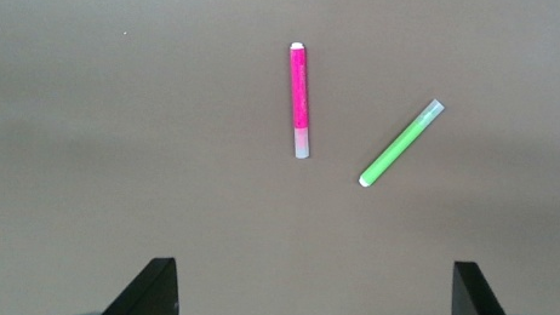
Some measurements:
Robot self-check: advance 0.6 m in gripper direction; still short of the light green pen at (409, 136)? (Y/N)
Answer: N.
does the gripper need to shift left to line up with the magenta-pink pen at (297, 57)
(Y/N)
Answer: Y.
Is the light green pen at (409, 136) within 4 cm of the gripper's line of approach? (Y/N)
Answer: N.
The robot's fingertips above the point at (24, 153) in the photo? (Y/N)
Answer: N.
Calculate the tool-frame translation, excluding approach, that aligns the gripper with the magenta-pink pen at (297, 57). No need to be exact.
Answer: 0.05 m left, then 0.07 m up.
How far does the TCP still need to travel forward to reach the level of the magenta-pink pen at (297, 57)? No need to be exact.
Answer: 0.37 m.
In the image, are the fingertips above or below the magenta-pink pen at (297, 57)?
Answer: Below.
